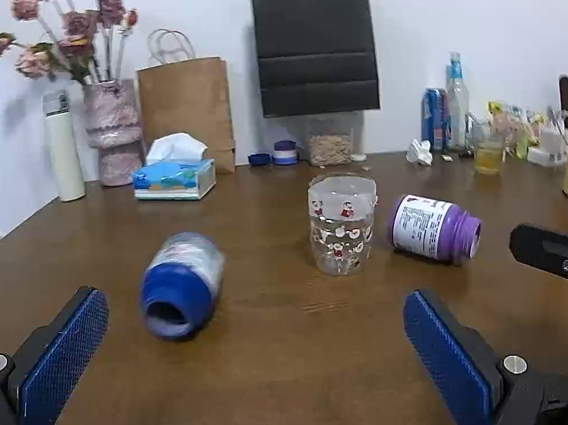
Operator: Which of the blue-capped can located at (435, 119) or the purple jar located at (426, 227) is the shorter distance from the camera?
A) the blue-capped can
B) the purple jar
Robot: B) the purple jar
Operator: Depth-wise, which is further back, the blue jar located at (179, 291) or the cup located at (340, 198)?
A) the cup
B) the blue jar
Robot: A) the cup
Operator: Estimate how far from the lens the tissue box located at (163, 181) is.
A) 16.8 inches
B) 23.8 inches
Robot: B) 23.8 inches
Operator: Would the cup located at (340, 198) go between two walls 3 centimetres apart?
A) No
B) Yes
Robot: A) No
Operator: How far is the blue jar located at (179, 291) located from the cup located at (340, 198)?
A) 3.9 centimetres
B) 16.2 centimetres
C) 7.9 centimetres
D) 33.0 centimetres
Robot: B) 16.2 centimetres
